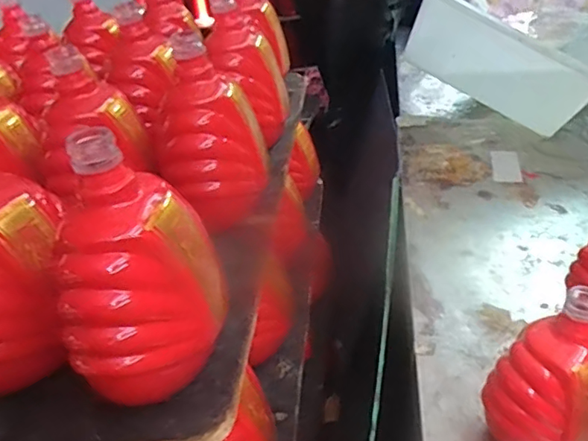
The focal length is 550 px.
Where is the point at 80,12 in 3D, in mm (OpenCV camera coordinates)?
(-266, -259, 694)

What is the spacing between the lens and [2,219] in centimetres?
34.2

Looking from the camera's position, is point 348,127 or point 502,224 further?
point 348,127

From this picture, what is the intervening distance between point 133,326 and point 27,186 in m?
0.139

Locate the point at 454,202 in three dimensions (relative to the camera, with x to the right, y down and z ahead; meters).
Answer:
(0.253, -0.028, 0.855)

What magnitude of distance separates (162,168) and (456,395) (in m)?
0.364

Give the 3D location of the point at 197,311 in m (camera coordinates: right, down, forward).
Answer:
(-0.060, 0.056, 0.345)

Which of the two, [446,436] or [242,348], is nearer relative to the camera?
[242,348]

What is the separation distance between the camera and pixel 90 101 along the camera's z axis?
47.6 cm

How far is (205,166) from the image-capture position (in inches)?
18.32

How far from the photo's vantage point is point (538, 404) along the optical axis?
45.4cm

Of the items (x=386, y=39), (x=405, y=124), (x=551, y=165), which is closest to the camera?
(x=551, y=165)

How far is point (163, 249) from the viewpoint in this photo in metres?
0.324

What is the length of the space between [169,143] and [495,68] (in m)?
0.727

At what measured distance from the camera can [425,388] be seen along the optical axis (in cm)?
56.2

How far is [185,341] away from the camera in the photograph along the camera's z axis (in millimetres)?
343

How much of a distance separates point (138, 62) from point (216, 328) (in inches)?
13.75

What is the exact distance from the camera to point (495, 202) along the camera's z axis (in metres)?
0.846

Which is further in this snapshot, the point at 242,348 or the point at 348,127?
the point at 348,127

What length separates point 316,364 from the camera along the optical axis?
2.551ft

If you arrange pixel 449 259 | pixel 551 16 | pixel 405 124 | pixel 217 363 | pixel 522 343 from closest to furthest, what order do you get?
pixel 217 363, pixel 522 343, pixel 449 259, pixel 405 124, pixel 551 16

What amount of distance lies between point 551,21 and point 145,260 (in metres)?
1.213

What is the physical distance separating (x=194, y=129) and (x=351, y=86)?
1039mm
